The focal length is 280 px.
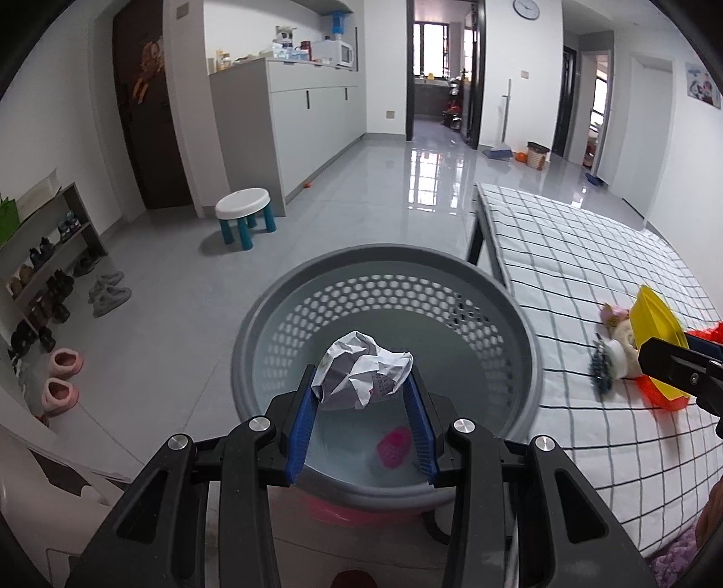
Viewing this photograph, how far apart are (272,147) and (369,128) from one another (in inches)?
82.50

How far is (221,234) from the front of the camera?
4.180ft

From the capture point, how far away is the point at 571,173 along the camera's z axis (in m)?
2.517

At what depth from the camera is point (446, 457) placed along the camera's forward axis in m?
0.067

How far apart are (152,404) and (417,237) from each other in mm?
1226

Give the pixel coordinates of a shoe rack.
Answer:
(45, 272)

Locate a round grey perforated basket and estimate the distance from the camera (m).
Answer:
(384, 258), 0.313 m

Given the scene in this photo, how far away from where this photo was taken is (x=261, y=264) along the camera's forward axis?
107.5cm

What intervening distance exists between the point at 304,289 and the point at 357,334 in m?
0.189

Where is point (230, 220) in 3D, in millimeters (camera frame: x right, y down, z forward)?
(-660, -411, 1239)

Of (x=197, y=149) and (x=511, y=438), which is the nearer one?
(x=511, y=438)

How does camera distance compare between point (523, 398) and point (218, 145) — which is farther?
point (218, 145)

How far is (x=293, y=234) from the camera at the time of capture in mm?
1236

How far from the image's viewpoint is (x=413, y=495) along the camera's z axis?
131 millimetres

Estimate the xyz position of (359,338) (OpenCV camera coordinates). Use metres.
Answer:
(-0.001, 0.015, 0.116)

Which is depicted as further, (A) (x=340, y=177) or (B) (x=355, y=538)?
(A) (x=340, y=177)

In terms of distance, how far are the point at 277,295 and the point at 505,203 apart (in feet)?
1.497

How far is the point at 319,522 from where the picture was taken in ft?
1.440

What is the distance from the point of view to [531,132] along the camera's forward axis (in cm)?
220.1
